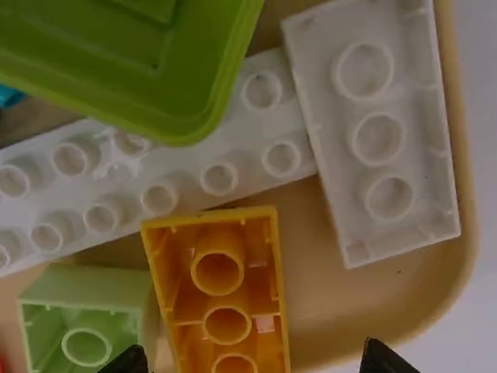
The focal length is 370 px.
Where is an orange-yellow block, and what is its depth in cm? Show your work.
Location: (216, 266)
Edges: (164, 318), (284, 307)
Apparent size = √((284 − 164)² + (318 − 307)²) = 121 px
Physical size ≈ 3.1 cm
Depth = focal length × physical size / apparent size = 370 × 3.1 / 121 = 9.5 cm
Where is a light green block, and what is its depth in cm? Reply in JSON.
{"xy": [84, 314], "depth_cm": 9.9}
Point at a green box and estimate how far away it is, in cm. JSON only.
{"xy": [60, 58], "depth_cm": 6.0}
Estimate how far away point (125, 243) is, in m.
0.109
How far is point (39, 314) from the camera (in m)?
0.096
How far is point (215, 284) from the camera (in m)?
0.095
